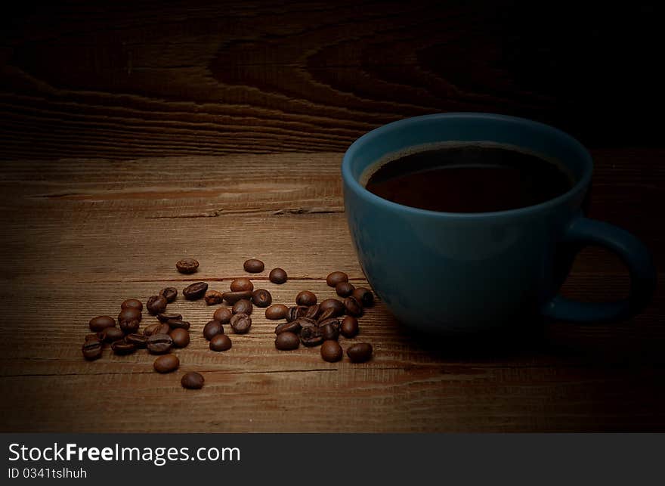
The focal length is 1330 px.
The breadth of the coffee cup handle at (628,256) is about 1.4 in.
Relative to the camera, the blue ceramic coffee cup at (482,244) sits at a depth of 19.3 in.
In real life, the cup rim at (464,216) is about 3.8 in long.
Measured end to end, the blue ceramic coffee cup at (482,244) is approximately 4.8 in.
